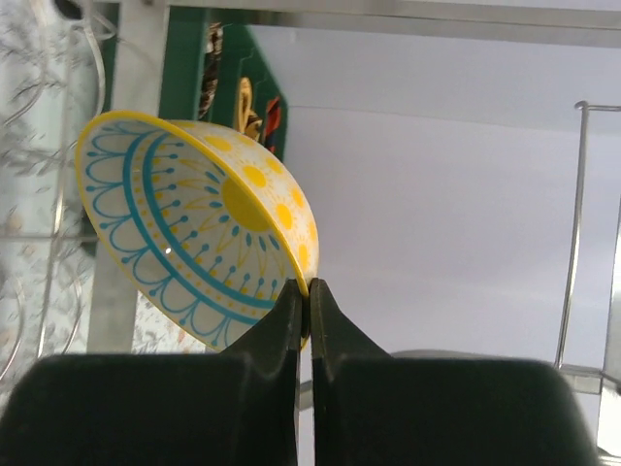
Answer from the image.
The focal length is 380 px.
For this image, determine the depth of pixel (166, 342). Use mm. A rough figure will do. Tell me briefly.
About 437mm.
For this image, determine the depth of pixel (200, 334). Use mm. A rough figure will do. Tell me briefly.
About 185mm.
For this image, determine the depth of pixel (30, 353). Use mm. A rough figure will do. Tell me briefly.
About 249mm.
For this image, determine the depth of pixel (147, 326). Use mm. A rough figure will do. Tell me briefly.
About 395mm.
For this image, determine the depth of pixel (74, 81). Use mm. A rough figure will do. Tell me briefly.
About 260mm.
For this image, determine the depth of pixel (520, 197). Use mm. A rough figure will do. Tell me briefly.
About 558mm.
What is the true 3D distance from pixel (520, 197) to pixel (555, 161)? Use mm. A rough figure will do. Tell me briefly.
Just about 72mm.
